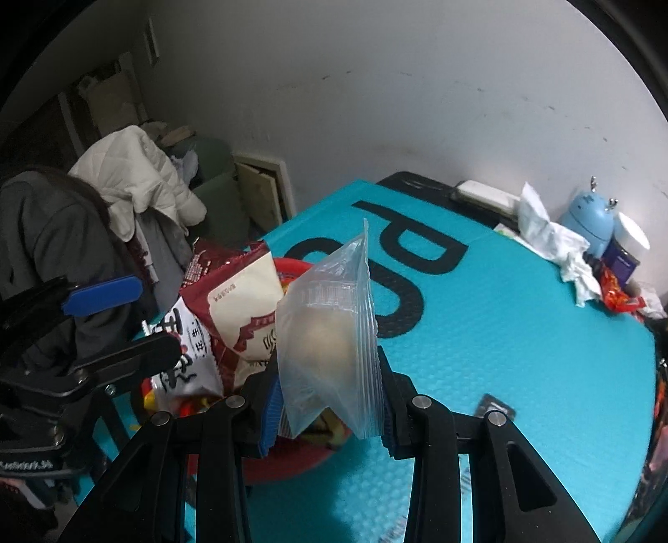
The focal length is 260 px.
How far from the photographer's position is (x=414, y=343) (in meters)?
0.21

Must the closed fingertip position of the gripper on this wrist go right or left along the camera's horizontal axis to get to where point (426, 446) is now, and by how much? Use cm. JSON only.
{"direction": "right", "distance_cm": 2.6}

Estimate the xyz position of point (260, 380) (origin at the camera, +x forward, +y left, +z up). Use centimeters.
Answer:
(9.0, 2.6, -3.6)

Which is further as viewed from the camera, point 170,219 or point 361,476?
point 170,219

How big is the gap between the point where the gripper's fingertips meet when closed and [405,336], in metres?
0.11

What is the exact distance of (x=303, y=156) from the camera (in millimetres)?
676

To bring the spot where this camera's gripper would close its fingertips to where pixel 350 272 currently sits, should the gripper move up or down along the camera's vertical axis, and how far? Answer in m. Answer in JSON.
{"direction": "up", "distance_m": 0.042}

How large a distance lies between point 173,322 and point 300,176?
0.71 metres

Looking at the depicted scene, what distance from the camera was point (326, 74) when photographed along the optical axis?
43.2 cm

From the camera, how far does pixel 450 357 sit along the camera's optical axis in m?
0.20

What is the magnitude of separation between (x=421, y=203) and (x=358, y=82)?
30.2cm

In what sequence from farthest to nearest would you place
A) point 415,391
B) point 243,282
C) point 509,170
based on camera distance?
point 509,170
point 243,282
point 415,391

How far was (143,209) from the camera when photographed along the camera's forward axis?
0.45 m

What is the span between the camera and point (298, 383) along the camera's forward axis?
99 mm

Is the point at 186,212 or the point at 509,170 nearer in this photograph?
the point at 509,170

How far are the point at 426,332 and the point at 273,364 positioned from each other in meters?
0.16

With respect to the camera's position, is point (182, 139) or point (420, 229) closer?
point (420, 229)

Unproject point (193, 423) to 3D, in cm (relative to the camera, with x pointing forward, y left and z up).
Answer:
(6.9, 4.6, -4.7)

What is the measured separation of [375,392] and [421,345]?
14.2cm

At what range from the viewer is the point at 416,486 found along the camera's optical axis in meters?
0.05

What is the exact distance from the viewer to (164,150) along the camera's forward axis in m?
1.09

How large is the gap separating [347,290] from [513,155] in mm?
396

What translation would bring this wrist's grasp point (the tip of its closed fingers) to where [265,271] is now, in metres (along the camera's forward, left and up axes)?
(0.014, 0.037, 0.044)

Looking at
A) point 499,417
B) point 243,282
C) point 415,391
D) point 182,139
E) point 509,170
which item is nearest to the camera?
point 499,417

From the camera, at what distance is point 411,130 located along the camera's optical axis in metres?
0.40

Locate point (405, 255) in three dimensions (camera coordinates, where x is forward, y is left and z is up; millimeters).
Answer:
(286, -87, 34)
